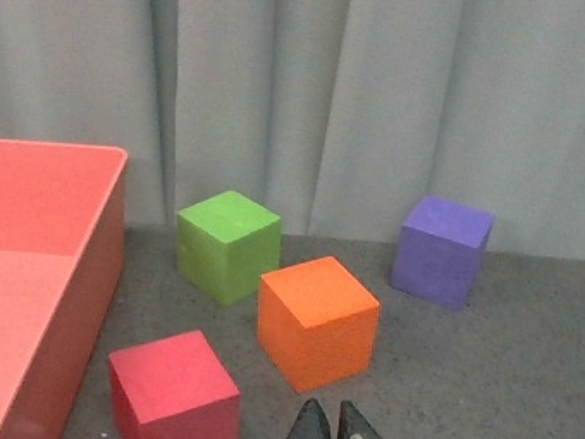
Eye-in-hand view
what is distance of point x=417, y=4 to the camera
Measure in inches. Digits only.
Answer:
20.8
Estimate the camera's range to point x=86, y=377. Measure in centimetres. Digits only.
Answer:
45.6
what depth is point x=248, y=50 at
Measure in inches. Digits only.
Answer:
21.6
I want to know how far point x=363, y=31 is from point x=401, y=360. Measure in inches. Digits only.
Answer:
9.7
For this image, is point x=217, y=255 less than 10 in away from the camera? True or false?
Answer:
False
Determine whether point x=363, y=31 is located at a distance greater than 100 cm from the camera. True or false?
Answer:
False
